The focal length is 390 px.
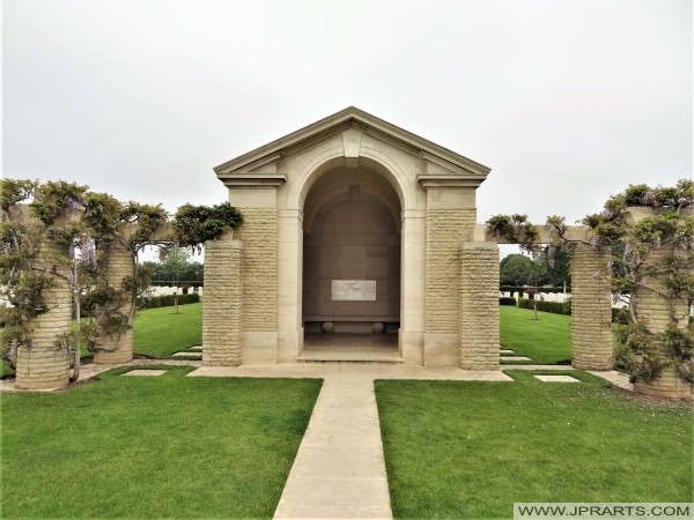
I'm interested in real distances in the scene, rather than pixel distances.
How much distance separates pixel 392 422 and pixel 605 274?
7.93 meters

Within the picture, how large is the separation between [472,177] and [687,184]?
470 cm

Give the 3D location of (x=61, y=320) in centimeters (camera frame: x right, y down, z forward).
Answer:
(-662, 141, 903)

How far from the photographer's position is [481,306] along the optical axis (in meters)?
10.7

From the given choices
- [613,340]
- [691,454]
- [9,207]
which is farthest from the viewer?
[613,340]

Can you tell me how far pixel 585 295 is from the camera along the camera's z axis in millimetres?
11031

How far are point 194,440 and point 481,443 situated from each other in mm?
4321

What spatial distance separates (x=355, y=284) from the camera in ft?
53.0

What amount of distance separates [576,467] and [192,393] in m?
7.09

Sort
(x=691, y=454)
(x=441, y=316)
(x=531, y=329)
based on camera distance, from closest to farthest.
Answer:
(x=691, y=454), (x=441, y=316), (x=531, y=329)

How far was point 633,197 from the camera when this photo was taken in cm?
919

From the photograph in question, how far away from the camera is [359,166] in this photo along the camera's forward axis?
13195mm

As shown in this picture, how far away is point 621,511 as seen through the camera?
13.9ft

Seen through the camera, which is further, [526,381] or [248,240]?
[248,240]

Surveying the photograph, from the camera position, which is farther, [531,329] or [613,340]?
[531,329]

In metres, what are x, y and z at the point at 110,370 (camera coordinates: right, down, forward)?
(-6.37, 2.97, 10.48)

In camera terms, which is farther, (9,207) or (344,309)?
(344,309)

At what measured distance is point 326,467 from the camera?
500 centimetres

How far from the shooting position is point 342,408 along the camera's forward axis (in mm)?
7320

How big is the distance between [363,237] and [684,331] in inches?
420

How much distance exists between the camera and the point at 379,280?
16172 millimetres

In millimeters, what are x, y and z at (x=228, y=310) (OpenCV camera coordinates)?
(-3330, 1413, 10930)

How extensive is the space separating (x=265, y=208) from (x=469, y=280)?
20.3 ft
